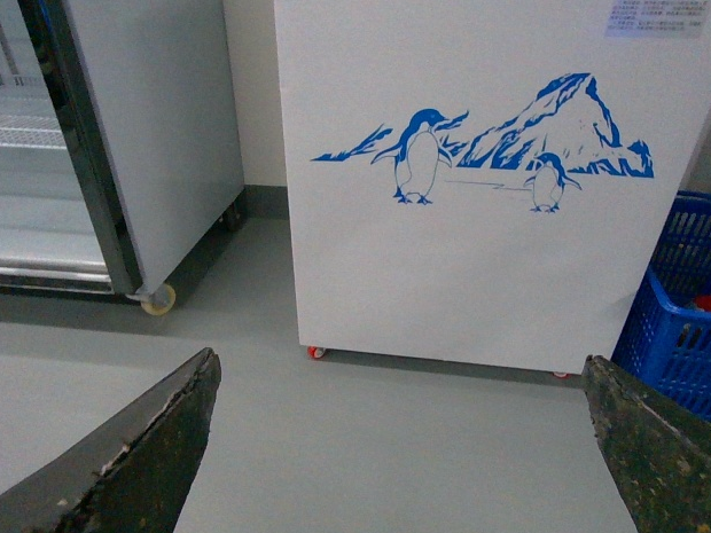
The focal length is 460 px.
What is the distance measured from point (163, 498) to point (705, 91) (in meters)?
0.646

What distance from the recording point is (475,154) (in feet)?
1.887

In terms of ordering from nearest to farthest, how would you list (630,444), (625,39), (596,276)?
(630,444), (625,39), (596,276)

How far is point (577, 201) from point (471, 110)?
18.1cm

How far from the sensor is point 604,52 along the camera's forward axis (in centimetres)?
50.2

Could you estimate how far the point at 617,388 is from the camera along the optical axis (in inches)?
3.42

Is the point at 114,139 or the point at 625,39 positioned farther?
the point at 114,139

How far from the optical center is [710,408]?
67.7cm

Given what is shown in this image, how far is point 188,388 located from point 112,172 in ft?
2.416

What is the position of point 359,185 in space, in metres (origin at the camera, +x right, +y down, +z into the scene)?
(0.006, -0.110, 0.620)

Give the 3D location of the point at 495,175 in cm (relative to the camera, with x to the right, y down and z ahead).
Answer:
(18.0, -11.6, 58.3)

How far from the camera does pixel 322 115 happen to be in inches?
23.04

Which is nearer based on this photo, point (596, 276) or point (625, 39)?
point (625, 39)

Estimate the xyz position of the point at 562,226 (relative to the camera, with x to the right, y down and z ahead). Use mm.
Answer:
(275, -53, 603)

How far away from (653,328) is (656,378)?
0.080 metres

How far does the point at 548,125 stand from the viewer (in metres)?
0.546

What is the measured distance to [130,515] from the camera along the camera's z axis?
69mm

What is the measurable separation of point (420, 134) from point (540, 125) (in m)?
0.144

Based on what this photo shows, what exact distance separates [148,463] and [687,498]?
86 mm

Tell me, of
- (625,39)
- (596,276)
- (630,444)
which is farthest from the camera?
(596,276)

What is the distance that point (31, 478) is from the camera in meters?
0.062

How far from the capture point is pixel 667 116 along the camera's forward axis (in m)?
0.521

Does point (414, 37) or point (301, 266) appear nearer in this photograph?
point (414, 37)
